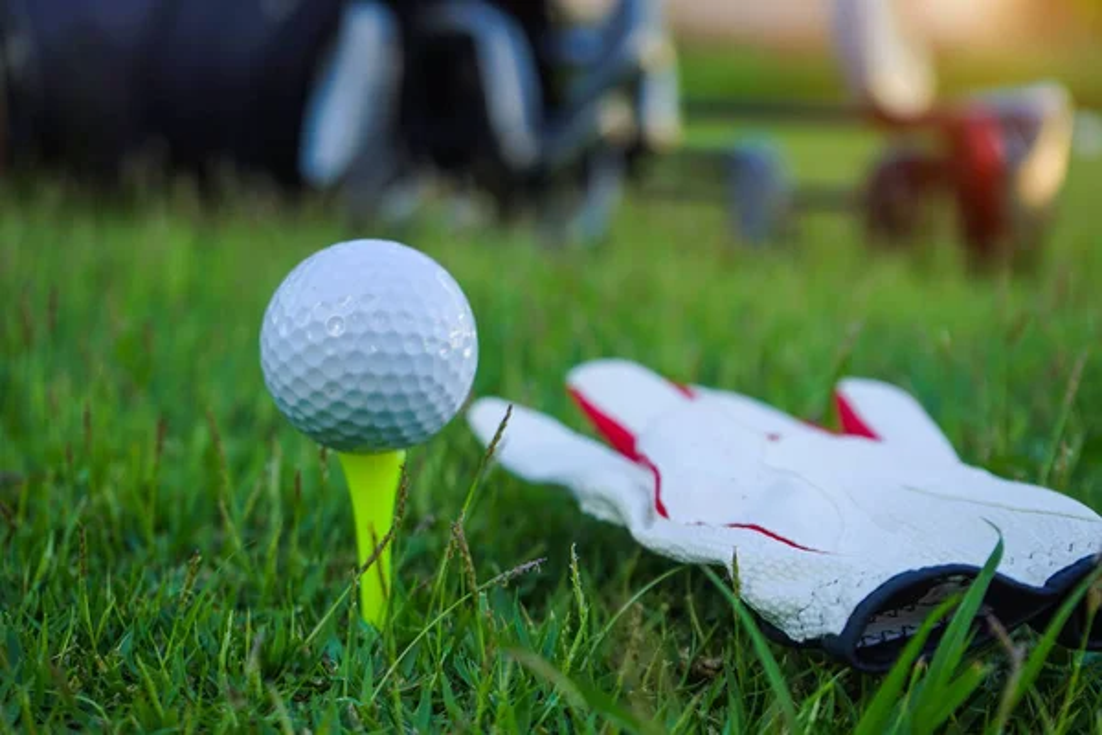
- Ranking the golf club head @ <1012, 166> and the glove finger @ <564, 460> by distance from the camera, which comes out farther?
- the golf club head
- Could you tell me whether the golf ball @ <368, 346> would fit into a gap 20mm wide? (yes/no)
- no
- Judging from the image, how far is the golf ball @ <368, 346> from the glove finger @ <564, 460>, in mm?
- 72mm
- what depth is the golf ball @ <368, 346> at
Use mm.
- 308mm
